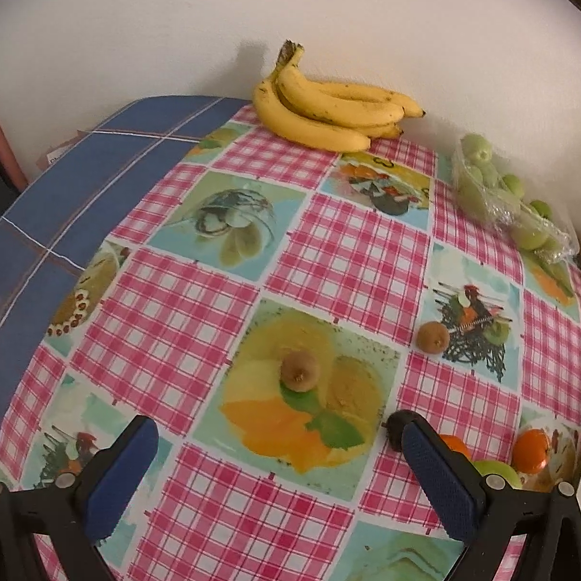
The direct distance between the green fruit near [478, 151] and the brown kiwi near [300, 369] works out to 0.331 meters.
A grasp on the brown kiwi near [300, 369] requires a jaw opening of about 0.025 meters.
In this photo, of the green fruit near [478, 151] and the brown kiwi near [300, 369], the more distant one is the green fruit.
